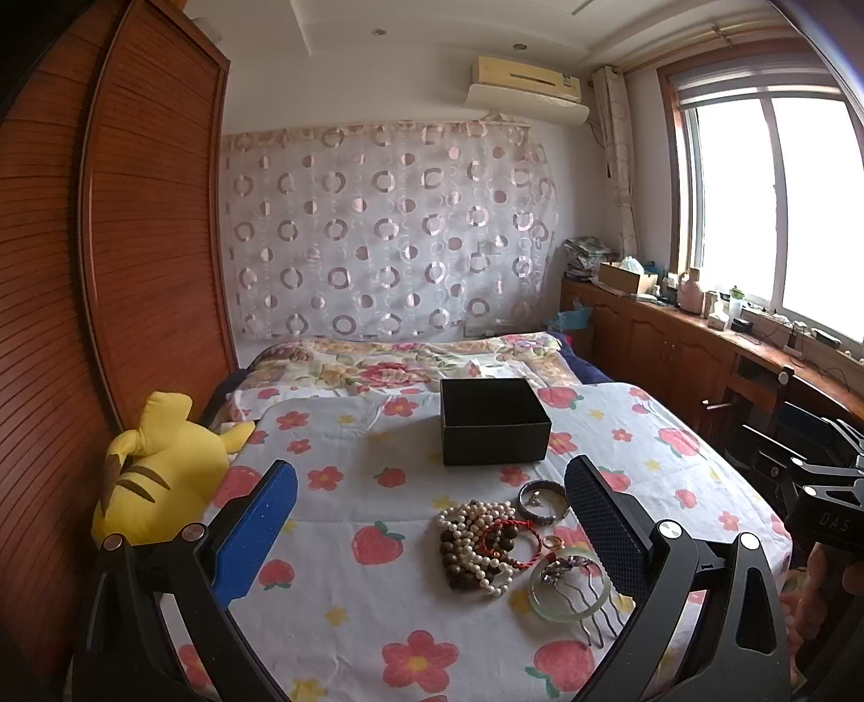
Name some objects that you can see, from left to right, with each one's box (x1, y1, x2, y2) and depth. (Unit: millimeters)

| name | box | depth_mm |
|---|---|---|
| pearl bead necklace | [437, 500, 516, 597] | 280 |
| black open box | [441, 378, 551, 465] | 491 |
| dark bangle bracelet | [515, 480, 570, 526] | 336 |
| cardboard box | [598, 262, 658, 294] | 1771 |

